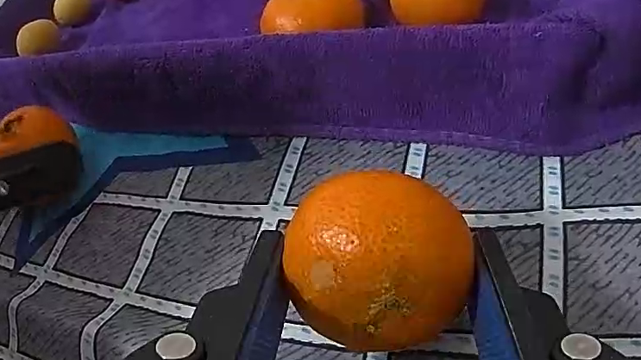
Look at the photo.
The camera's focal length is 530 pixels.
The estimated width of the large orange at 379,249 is 4 cm.
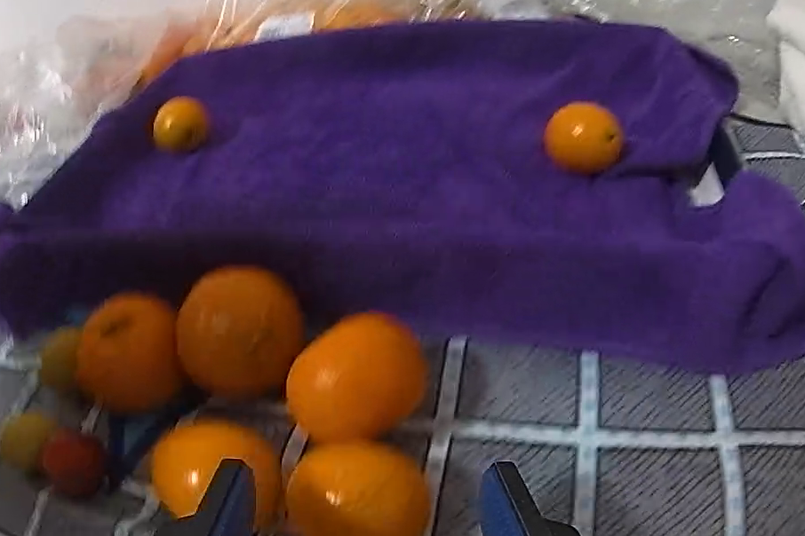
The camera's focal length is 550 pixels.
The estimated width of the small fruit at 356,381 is 4 cm.
